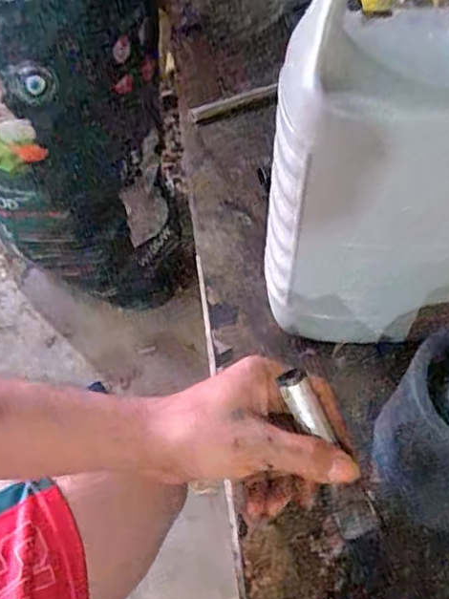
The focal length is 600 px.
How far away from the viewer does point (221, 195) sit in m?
0.580

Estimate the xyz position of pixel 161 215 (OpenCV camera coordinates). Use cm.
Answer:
(-11.1, -13.9, 110.7)

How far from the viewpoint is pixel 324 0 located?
341mm

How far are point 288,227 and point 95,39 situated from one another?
0.531 meters

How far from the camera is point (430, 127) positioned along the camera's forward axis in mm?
327

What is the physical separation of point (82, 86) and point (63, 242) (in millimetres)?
298

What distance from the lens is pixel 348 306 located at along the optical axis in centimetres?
44.1

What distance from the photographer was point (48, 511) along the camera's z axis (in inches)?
18.47

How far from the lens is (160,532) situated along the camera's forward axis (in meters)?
0.546

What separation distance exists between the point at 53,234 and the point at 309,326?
2.286 feet

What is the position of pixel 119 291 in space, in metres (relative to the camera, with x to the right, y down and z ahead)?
(-0.201, -0.006, 1.172)

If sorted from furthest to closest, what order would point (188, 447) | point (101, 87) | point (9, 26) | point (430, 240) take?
point (101, 87) → point (9, 26) → point (430, 240) → point (188, 447)

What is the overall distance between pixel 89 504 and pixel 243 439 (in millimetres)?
241

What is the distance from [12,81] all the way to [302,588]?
0.708m

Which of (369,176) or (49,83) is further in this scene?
(49,83)

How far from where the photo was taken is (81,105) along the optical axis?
87.4 cm

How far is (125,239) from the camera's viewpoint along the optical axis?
3.645ft

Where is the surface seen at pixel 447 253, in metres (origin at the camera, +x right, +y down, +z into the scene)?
(0.144, -0.026, 0.402)

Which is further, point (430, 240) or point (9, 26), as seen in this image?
point (9, 26)

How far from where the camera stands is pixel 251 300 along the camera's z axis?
52.2cm

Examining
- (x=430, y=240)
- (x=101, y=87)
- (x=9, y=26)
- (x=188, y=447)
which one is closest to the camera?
(x=188, y=447)

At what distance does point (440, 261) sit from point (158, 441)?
220mm

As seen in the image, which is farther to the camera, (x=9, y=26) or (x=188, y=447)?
(x=9, y=26)
